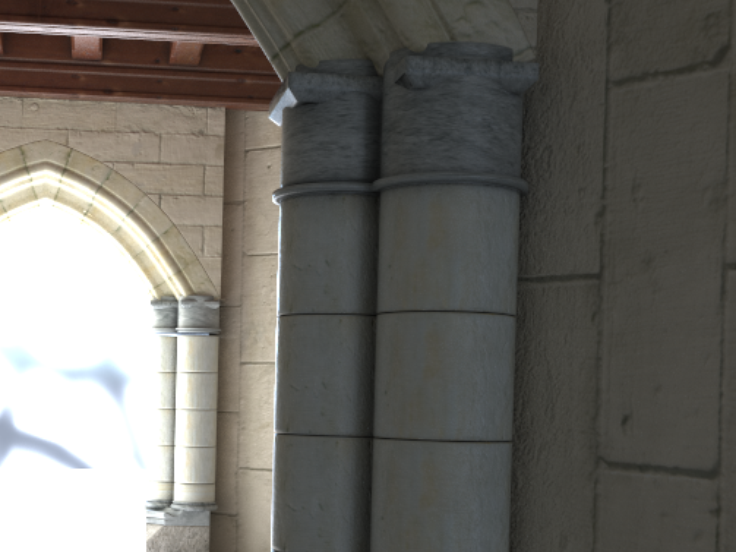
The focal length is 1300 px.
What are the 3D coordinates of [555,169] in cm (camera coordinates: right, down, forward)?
(34, -19, 249)

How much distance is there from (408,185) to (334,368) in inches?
14.5

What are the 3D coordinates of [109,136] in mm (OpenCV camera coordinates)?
(-1601, -858, 8056)

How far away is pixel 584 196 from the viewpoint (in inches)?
95.5

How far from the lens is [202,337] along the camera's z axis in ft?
26.4

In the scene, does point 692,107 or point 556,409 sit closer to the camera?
point 692,107

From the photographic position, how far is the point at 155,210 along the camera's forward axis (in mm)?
8078

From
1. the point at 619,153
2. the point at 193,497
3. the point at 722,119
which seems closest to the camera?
the point at 722,119

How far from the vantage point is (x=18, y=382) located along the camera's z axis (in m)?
9.60

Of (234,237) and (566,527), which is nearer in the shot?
(566,527)

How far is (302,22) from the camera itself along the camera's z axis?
253 centimetres

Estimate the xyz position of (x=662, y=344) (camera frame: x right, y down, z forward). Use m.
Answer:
(0.50, 0.12, 2.26)

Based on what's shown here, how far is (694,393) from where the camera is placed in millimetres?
2206

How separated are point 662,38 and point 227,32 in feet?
14.8

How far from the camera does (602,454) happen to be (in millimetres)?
2337

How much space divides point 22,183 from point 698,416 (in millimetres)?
6435

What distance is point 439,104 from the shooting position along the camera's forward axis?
2390 mm

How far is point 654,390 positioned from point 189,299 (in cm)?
601

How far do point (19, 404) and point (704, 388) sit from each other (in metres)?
8.08

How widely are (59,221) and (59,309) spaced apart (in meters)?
0.66

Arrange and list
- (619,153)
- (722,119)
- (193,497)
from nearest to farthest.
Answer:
1. (722,119)
2. (619,153)
3. (193,497)

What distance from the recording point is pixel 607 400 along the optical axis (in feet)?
7.67
